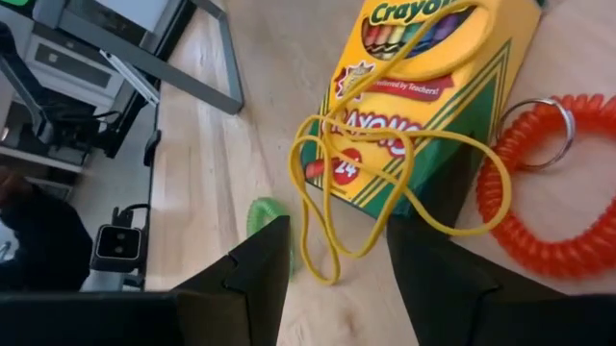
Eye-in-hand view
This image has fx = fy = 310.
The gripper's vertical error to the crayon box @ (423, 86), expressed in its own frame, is 4.6 cm up.
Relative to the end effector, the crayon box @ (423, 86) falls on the right.
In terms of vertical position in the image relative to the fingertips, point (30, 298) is further down.
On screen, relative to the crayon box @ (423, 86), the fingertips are lower.
